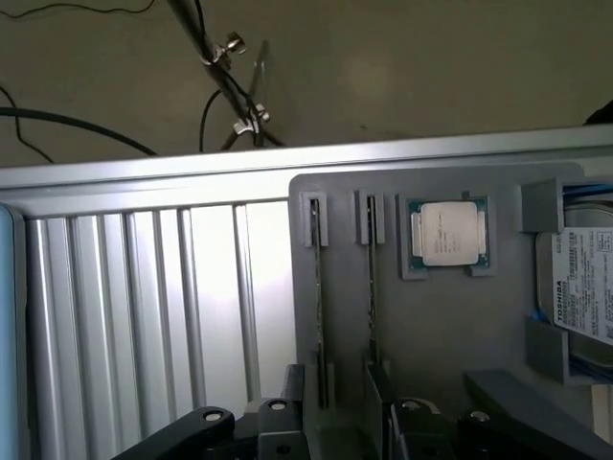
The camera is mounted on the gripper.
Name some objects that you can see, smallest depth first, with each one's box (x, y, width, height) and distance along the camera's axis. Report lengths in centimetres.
- CPU processor: [408, 198, 80, 71]; 24.8 cm
- gray plastic tray: [289, 163, 303, 263]; 26.2 cm
- black metal stand: [168, 0, 116, 150]; 44.2 cm

